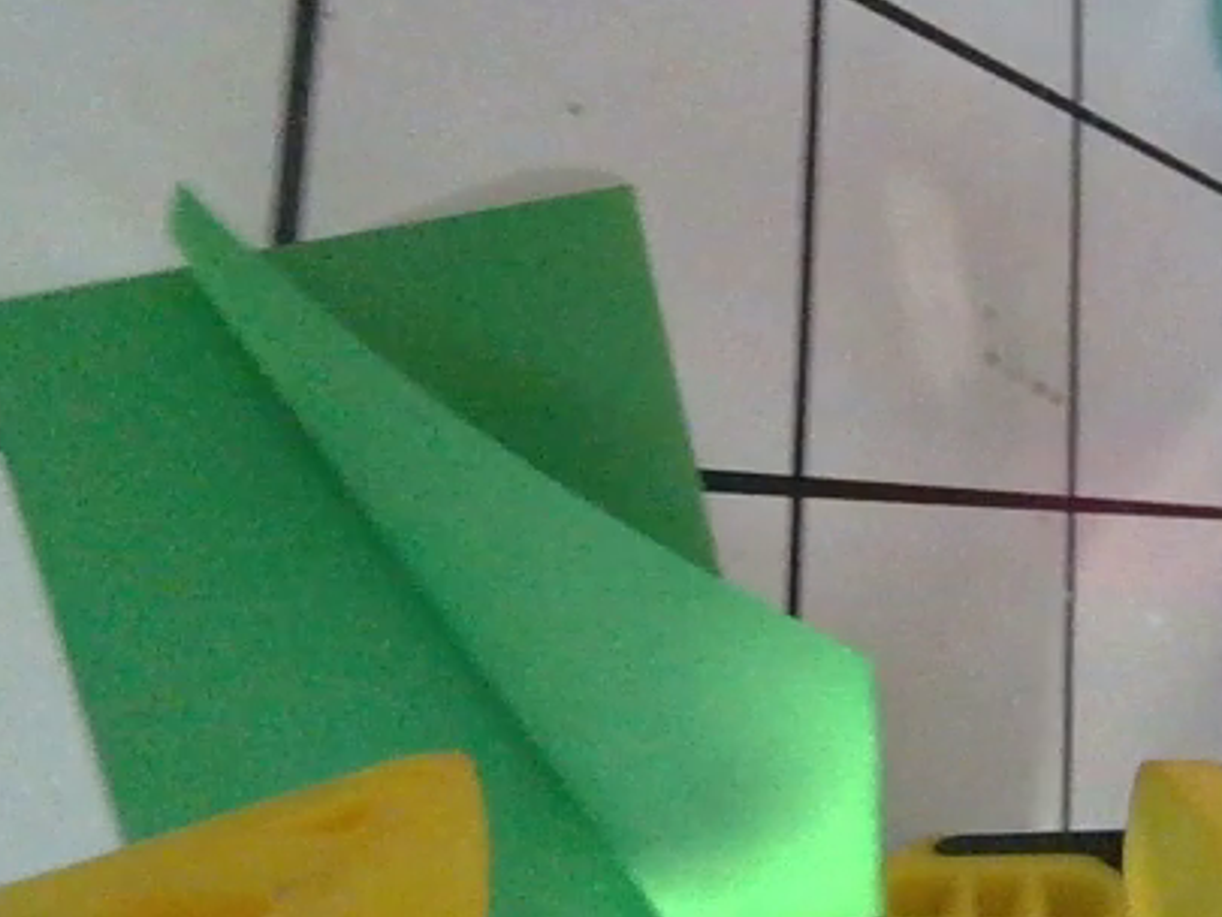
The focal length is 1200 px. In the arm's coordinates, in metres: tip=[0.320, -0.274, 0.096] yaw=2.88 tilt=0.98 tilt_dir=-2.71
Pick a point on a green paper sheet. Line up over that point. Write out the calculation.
Green paper sheet: at (318, 583)
Going straight down, the gripper lands at: (289, 693)
Offset right in the image: about 0.004 m
Offset up in the image: about 0.013 m
Image right, in the arm's axes = (cos(yaw), sin(yaw)) = (cos(2.88), sin(2.88)) = (-0.966, 0.259)
Image up, in the arm's axes = (-sin(yaw), cos(yaw)) = (-0.259, -0.966)
Move = offset right * image right + offset up * image up = 0.004 * (-0.966, 0.259) + 0.013 * (-0.259, -0.966) = (-0.007, -0.012) m
Target = tip + move = (0.320, -0.274) + (-0.007, -0.012) = (0.313, -0.286) m
Length of the move = sqrt((-0.007)^2 + (-0.012)^2) = 0.014 m
Lined up to begin with (within 0.02 m)? 0.014 < 0.02, so yes
